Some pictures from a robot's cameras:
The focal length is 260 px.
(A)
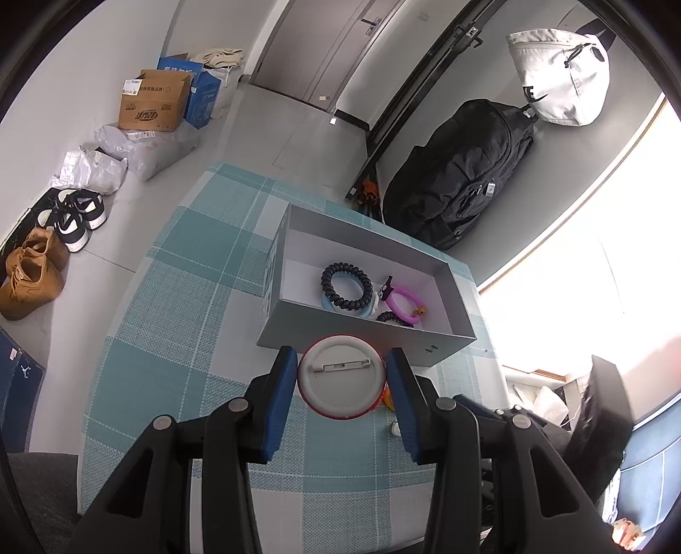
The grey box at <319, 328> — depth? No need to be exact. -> 7 inches
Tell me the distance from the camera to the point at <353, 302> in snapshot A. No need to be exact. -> 9 inches
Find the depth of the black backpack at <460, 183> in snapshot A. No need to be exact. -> 19 inches
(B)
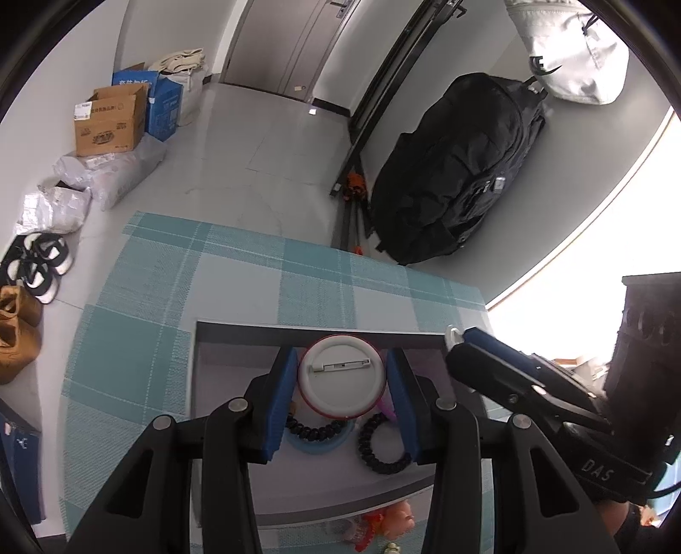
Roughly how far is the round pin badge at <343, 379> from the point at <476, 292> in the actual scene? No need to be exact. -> 12 inches
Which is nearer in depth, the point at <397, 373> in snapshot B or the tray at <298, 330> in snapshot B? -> the point at <397, 373> in snapshot B
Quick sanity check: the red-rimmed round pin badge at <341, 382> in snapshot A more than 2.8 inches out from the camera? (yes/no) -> yes
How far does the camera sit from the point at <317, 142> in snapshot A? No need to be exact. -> 59 inches
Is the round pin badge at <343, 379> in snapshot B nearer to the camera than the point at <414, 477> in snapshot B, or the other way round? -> the round pin badge at <343, 379> in snapshot B
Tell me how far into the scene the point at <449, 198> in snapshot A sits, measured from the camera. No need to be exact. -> 20 inches
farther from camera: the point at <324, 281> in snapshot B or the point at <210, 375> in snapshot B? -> the point at <324, 281> in snapshot B
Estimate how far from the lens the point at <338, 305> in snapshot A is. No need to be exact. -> 9 inches
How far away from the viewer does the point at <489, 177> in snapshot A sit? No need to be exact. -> 18 inches
